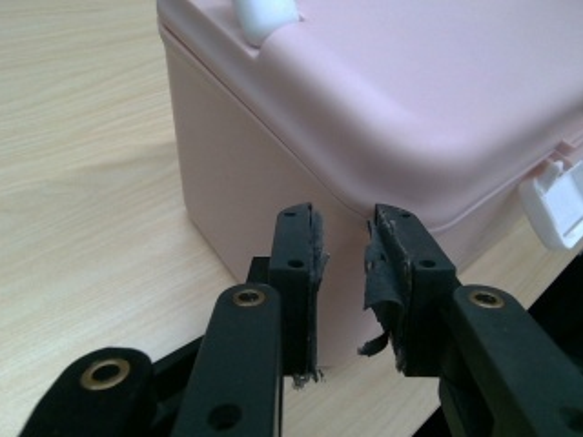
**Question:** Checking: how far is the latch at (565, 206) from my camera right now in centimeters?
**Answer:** 17.1

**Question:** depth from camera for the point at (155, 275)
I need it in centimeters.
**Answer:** 23.5

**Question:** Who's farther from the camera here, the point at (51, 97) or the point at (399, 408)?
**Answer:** point at (51, 97)

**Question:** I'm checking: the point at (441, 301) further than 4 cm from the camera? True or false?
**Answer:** true

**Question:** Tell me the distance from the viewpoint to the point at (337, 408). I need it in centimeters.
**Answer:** 19.9

